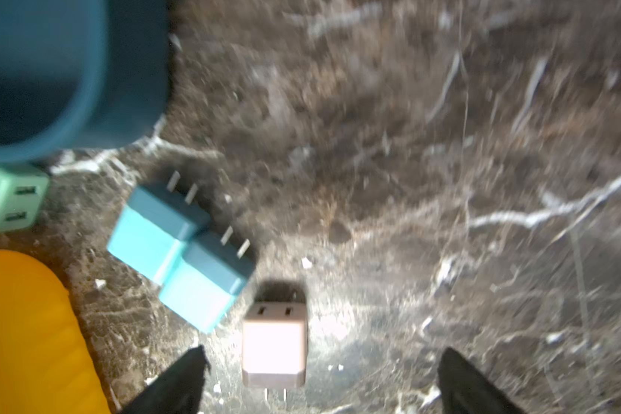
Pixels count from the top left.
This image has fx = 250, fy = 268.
Q: If you stood behind the camera looking the way it points, which hand would be on the side of the yellow tray @ <33, 389>: right or left?
A: left
Q: In the camera image, with column numbers increasing rightward, does the light blue plug @ <207, 280> have a larger or smaller column number than the gripper?
A: smaller
